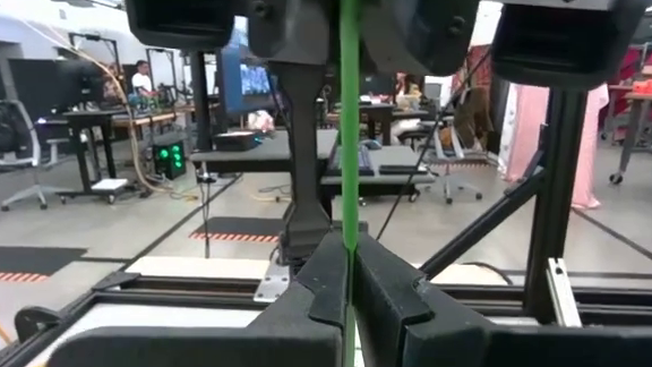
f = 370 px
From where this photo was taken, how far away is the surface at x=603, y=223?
approximately 124.9 in
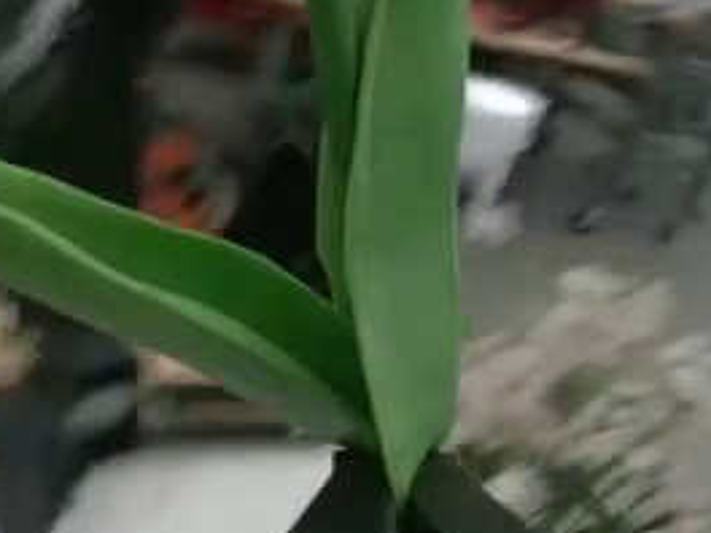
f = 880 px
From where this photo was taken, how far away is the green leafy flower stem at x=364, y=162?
approximately 4.2 in
